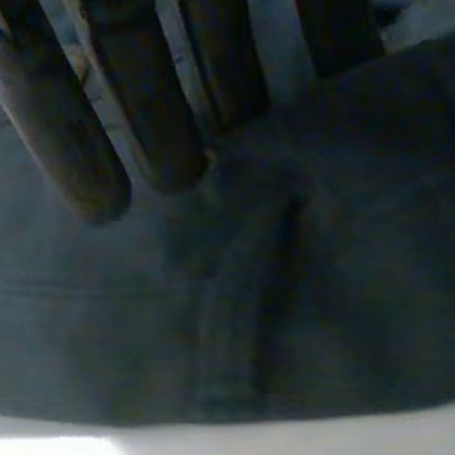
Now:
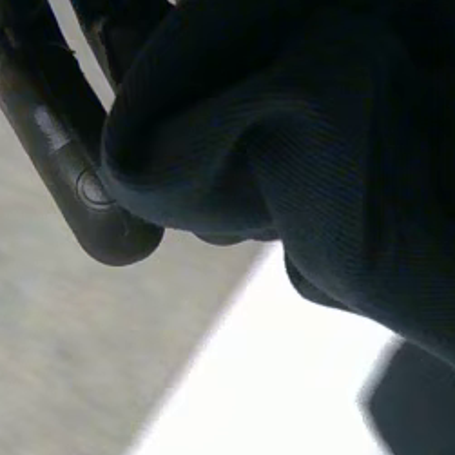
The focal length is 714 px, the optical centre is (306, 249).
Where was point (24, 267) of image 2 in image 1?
out of view
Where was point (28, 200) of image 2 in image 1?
out of view
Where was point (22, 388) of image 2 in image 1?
out of view
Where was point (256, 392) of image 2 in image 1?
out of view
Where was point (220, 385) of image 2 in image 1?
out of view
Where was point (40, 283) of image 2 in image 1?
out of view
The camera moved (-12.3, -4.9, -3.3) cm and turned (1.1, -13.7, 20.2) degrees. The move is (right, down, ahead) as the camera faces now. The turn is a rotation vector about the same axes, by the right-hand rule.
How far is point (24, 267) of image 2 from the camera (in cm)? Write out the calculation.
Match in image 1: out of view, so can't triangulate
Depth: about 59.3 cm
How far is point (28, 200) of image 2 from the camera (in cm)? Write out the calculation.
Match in image 1: out of view, so can't triangulate
Depth: about 59.0 cm
